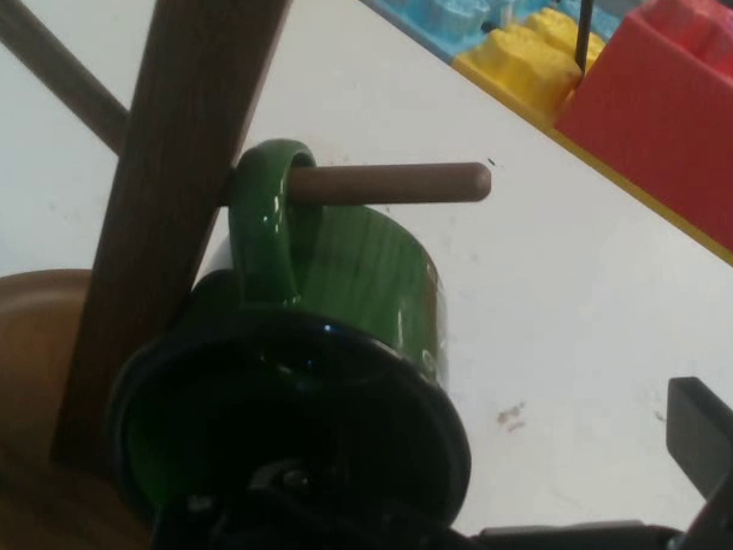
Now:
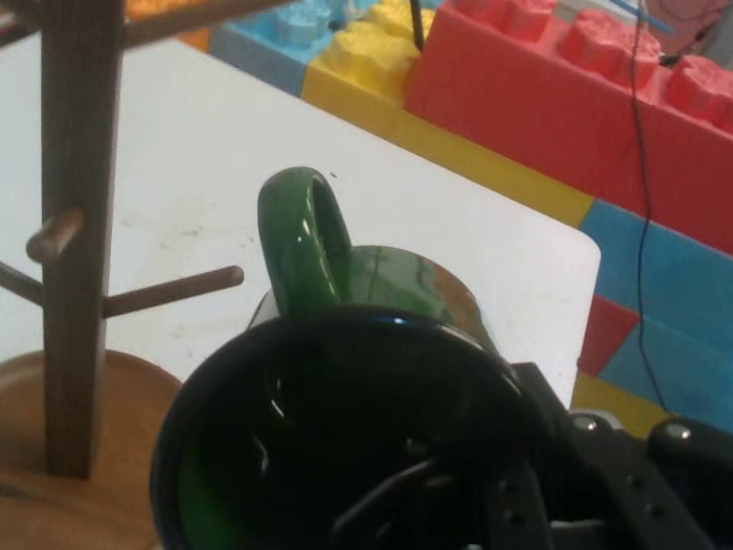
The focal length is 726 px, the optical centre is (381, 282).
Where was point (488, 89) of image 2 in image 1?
[663, 121]
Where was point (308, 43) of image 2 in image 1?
[459, 36]
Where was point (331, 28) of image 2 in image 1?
[484, 29]
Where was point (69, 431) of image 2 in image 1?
[103, 393]
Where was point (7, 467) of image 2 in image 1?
out of view
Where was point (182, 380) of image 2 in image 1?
hidden
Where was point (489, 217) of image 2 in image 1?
[672, 257]
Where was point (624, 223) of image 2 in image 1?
out of view
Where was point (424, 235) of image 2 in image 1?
[594, 258]
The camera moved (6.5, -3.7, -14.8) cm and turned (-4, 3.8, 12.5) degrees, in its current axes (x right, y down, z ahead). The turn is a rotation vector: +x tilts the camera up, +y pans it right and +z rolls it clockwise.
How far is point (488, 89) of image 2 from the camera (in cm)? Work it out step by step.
Same point in image 1: (663, 121)
Lens distortion: small
Corrected for the turn = (663, 121) rotated by (4, -3.8, -12.5) degrees = (568, 19)
Shift in x = 568 - 488 = 80 px
Pixels from centre = 568 - 381 = 187 px
Depth = (focal length × move right - pixels from centre × move ahead) / shift = (726 × 6.5 - 187 × (-14.8)) / 80 = (4719 - (-2767.6)) / 80 = 7486.6 / 80 = 93.6 cm
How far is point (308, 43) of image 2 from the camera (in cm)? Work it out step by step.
Same point in image 1: (459, 36)
Lens distortion: small
Corrected for the turn = (459, 36) rotated by (4, -3.8, -12.5) degrees = (350, -27)
Shift in y = -27 - 43 = -70 px
Pixels from centre = -27 - 282 = -309 px
Depth = (focal length × move down - pixels from centre × move ahead) / shift = (726 × (-3.7) - (-309) × (-14.8)) / (-70) = (-2686.2 - 4573.2) / (-70) = -7259.4 / (-70) = 103.7 cm
